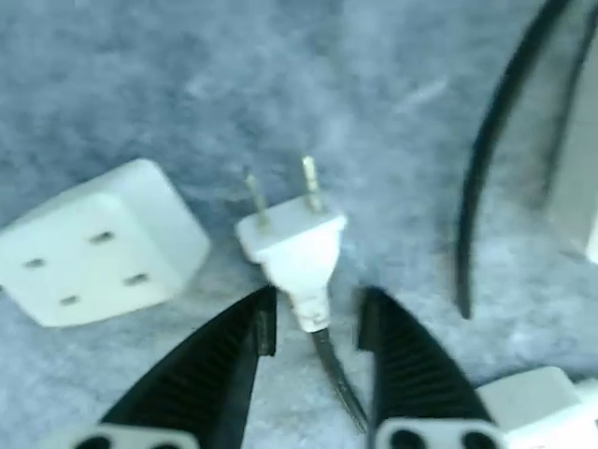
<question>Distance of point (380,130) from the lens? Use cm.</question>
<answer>10.7 centimetres.</answer>
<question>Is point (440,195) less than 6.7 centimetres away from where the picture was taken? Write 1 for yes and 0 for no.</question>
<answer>0</answer>
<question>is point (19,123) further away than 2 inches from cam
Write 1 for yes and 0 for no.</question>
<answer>1</answer>
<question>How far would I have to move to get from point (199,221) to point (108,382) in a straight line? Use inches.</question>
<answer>3.1 inches.</answer>
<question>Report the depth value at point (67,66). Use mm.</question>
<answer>104 millimetres.</answer>
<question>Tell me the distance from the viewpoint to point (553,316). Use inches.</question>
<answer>5.1 inches.</answer>
